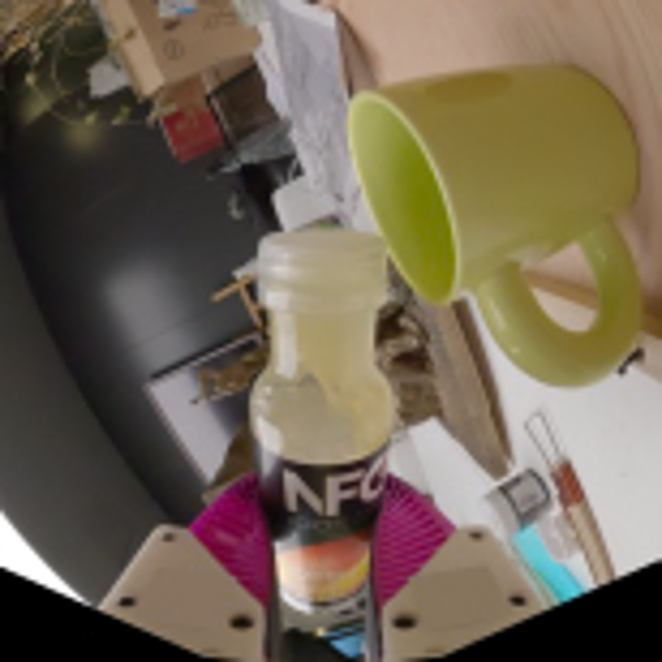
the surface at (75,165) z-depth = 1.97 meters
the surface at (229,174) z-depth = 2.16 meters
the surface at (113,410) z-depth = 2.44 meters
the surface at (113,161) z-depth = 2.02 meters
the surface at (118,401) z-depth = 2.43 meters
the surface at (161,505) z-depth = 2.69 meters
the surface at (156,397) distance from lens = 2.39 meters
